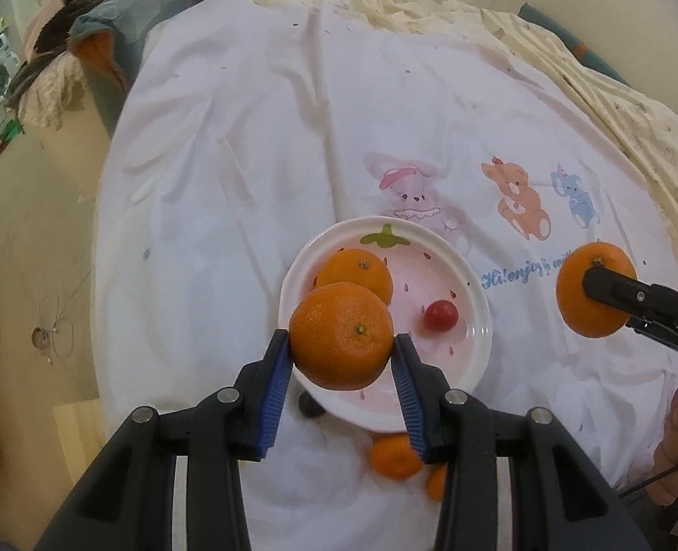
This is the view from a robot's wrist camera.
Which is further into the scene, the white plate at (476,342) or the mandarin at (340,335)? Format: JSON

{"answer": "white plate"}

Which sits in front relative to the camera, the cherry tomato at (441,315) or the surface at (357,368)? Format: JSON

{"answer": "surface at (357,368)"}

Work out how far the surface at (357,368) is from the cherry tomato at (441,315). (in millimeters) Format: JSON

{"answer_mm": 177}

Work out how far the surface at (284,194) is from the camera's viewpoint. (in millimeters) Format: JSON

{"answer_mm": 290}

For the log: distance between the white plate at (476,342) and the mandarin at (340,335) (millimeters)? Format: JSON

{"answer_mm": 205}

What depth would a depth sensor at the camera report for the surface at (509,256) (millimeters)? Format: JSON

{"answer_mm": 308}

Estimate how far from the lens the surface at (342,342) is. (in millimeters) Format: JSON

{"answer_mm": 104}

